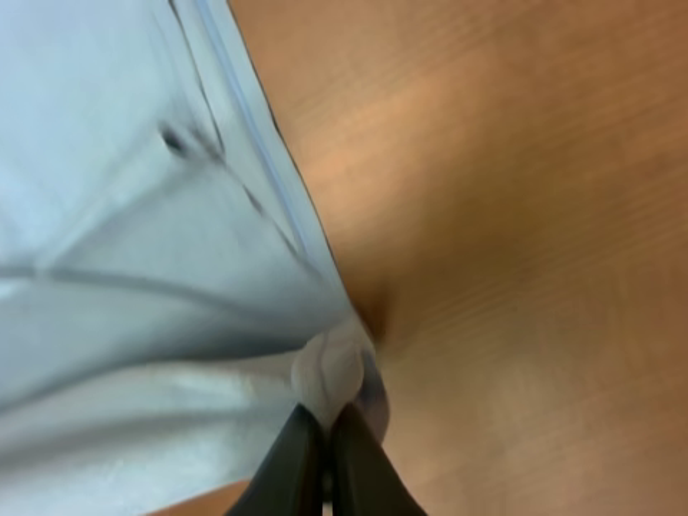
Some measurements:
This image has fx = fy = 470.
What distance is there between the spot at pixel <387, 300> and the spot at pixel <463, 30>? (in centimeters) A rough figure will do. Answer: 12 cm.
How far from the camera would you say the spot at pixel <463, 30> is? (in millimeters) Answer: 193 mm.
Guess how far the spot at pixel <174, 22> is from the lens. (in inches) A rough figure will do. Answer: 8 in.
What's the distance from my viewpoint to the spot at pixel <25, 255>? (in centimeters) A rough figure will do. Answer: 24 cm.
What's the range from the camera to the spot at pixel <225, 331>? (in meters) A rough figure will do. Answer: 0.23 m.
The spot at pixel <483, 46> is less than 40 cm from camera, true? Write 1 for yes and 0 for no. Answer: 1
